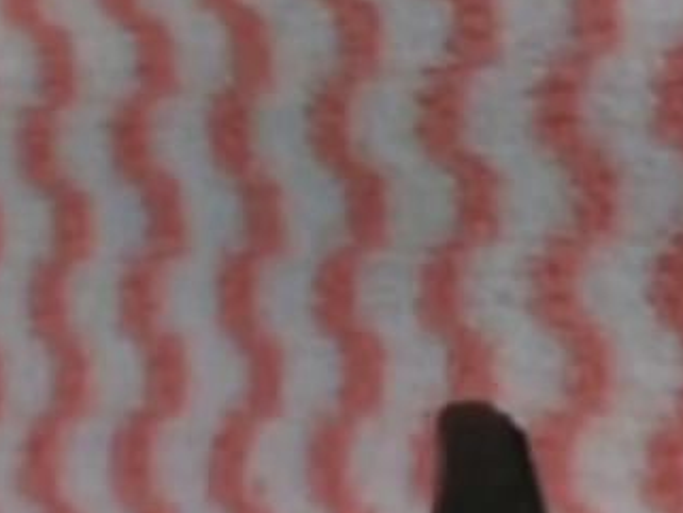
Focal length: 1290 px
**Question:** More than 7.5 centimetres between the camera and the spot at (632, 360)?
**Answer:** Yes

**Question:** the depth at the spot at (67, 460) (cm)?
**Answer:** 18.9

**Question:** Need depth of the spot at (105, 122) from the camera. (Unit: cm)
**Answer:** 18.2

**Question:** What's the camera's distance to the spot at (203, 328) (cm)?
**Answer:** 18.2

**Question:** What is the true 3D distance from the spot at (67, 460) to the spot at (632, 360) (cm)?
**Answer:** 8.2

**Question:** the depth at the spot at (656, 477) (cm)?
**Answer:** 16.8

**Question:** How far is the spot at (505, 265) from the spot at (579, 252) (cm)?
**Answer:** 1.0

